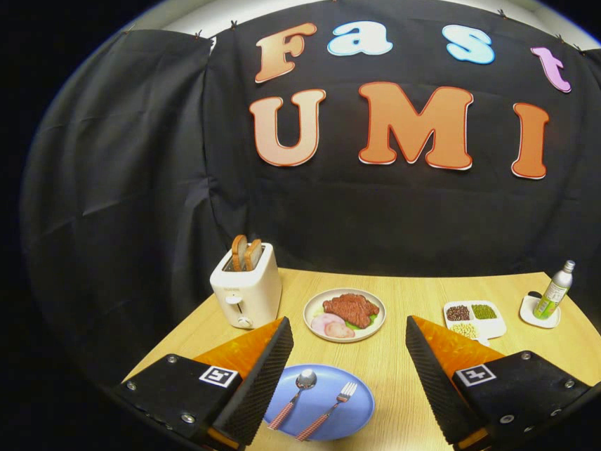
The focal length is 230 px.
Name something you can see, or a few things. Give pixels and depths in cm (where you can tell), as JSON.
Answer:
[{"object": "light wooden desk", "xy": [387, 371], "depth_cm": 32.8}, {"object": "small bottle", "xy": [555, 290]}, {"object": "blue plate", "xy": [345, 418]}, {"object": "spoon", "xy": [295, 399]}, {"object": "white toaster", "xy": [244, 290], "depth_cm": 44.7}]

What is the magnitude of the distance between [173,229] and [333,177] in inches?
28.06

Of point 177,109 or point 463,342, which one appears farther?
point 177,109

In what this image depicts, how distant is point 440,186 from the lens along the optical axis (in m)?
0.587

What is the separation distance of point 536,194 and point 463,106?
1.342 feet

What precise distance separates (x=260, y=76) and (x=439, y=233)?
94.9cm

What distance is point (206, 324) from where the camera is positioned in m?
0.519

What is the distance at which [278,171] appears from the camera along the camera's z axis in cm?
82.1

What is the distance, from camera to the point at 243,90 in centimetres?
77.3

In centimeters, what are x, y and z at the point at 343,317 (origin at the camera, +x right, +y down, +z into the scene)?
(9.2, 24.9, 49.3)

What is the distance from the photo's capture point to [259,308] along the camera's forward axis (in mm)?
471

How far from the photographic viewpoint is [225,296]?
1.488 ft

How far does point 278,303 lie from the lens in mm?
582

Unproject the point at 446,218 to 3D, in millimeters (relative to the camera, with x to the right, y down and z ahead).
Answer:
(450, -28, 610)

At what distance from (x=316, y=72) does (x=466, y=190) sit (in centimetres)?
67.6

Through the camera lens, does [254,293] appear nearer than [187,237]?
Yes

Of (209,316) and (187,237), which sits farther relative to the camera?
(187,237)

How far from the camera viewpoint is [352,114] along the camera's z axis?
24.66 inches
